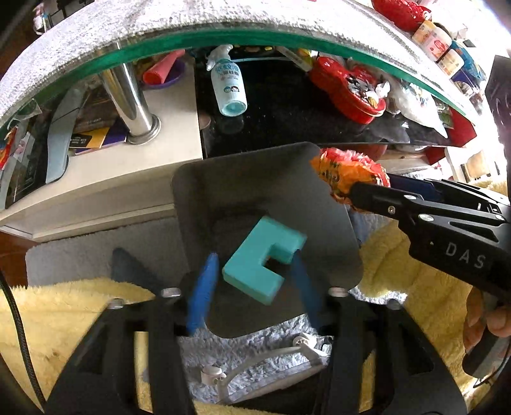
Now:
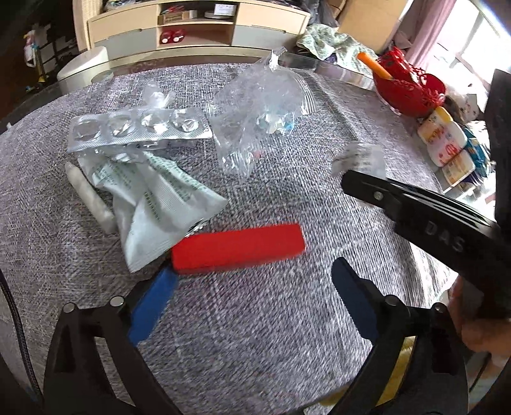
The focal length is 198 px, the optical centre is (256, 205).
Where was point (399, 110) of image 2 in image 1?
[394, 23]
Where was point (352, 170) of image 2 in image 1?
moved
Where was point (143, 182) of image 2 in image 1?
out of view
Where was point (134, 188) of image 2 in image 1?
out of view
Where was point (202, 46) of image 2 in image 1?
out of view
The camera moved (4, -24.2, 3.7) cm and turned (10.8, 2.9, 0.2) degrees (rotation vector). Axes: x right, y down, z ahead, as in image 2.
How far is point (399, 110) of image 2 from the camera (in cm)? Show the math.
Match in image 1: (394, 23)
Lens distortion: too large to triangulate
Estimated depth ≈ 32.9 cm
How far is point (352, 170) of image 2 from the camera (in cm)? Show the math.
Match in image 1: it moved, so can't triangulate
Estimated depth ≈ 12.5 cm
